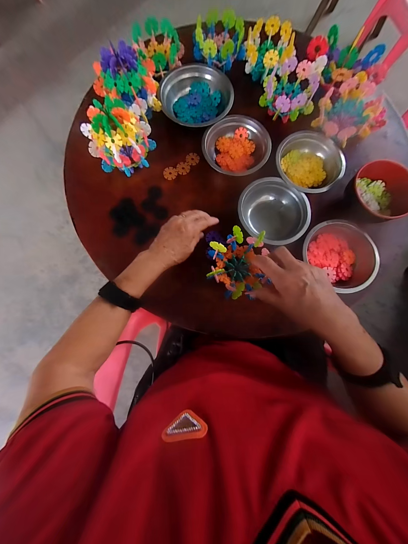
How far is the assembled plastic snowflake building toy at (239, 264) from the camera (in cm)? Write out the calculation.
Edges: (235, 225), (235, 299)
Real size ≈ 13.9 cm
Size in pixels = 299 − 225 = 74 px
Focal length ≈ 200 px
Distance from the camera = focal length × real size / size in pixels = 200 × 13.9 / 74 = 37.6 cm
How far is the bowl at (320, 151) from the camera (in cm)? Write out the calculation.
Edges: (275, 161), (346, 161)
Real size ≈ 15.5 cm
Size in pixels = 346 − 275 = 71 px
Distance from the camera = focal length × real size / size in pixels = 200 × 15.5 / 71 = 43.7 cm
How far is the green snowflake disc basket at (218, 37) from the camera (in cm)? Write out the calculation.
Edges: (225, 10), (225, 73)
Real size ≈ 14.8 cm
Size in pixels = 73 − 10 = 63 px
Distance from the camera = focal length × real size / size in pixels = 200 × 14.8 / 63 = 47.0 cm
